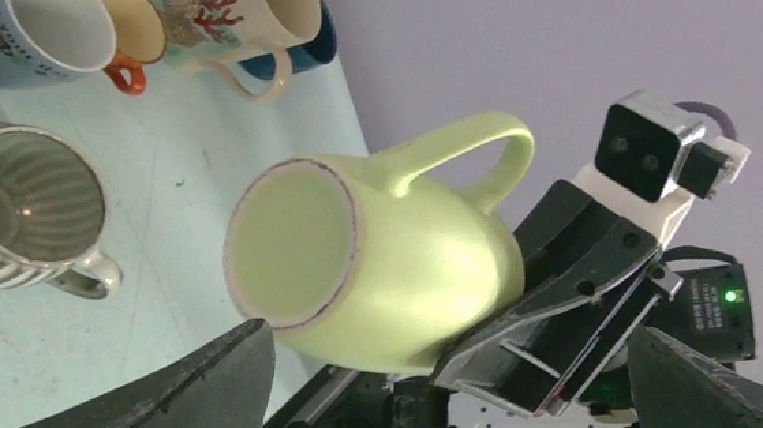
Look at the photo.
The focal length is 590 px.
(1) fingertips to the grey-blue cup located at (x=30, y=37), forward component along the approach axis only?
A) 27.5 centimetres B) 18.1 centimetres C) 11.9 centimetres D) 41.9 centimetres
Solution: A
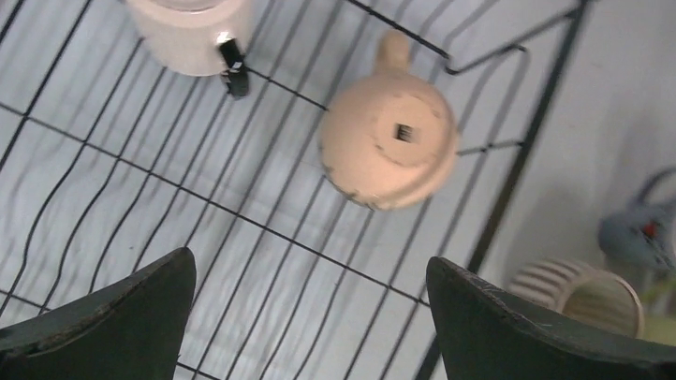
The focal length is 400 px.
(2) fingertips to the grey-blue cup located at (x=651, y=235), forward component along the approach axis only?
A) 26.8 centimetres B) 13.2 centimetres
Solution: B
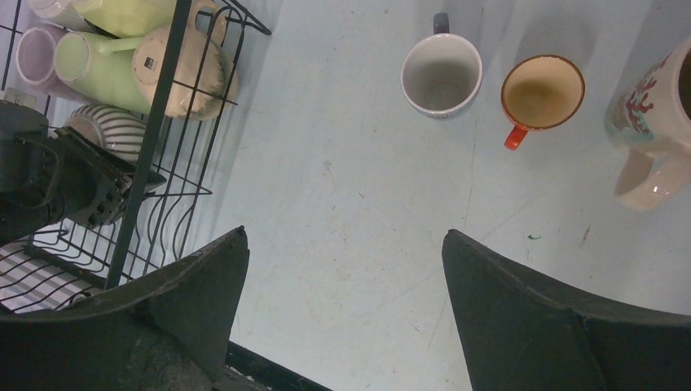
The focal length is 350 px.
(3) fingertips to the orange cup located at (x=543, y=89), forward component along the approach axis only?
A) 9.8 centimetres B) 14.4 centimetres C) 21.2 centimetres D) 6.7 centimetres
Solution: C
